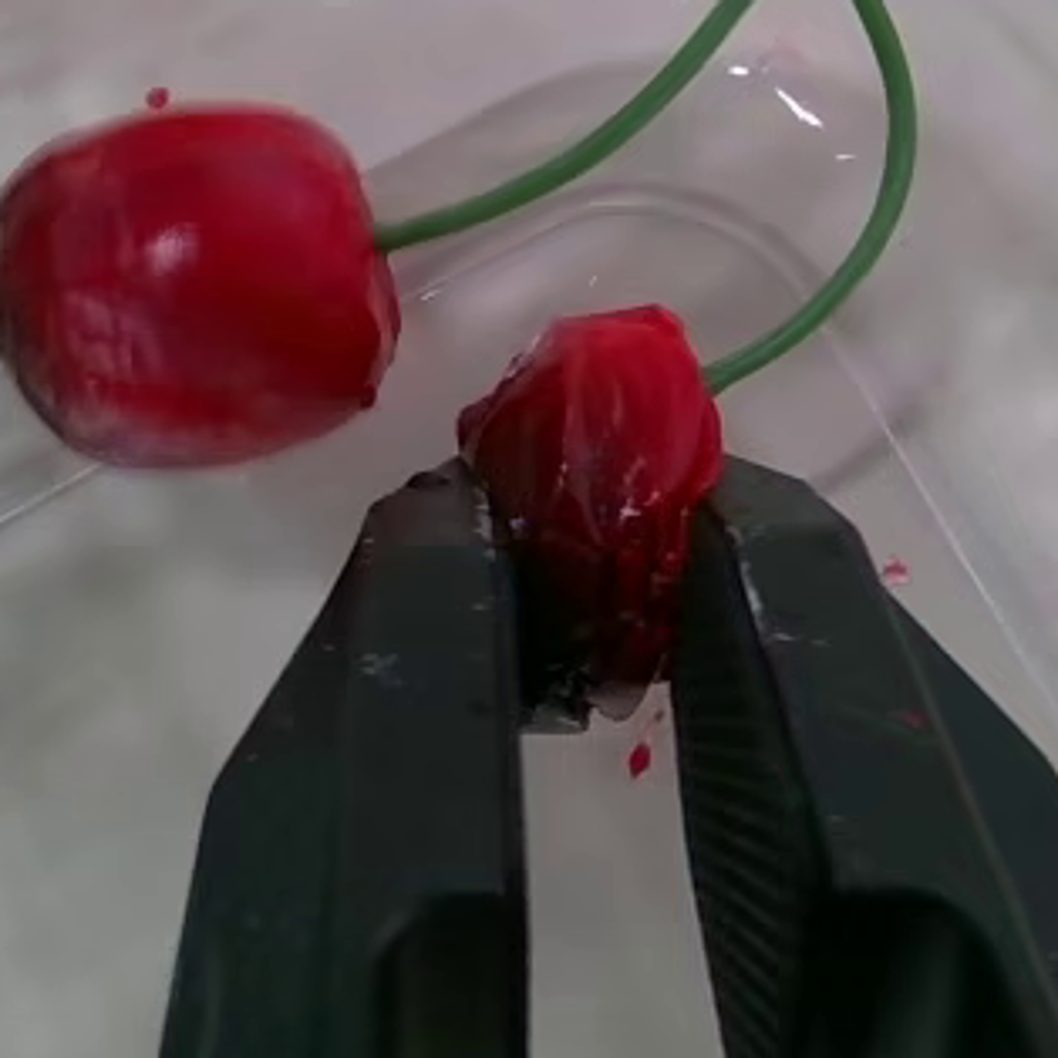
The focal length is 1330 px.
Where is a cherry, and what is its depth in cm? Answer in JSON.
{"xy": [180, 291], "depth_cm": 8.9}
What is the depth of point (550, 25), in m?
0.114
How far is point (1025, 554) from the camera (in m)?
0.106
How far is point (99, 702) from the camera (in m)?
0.112
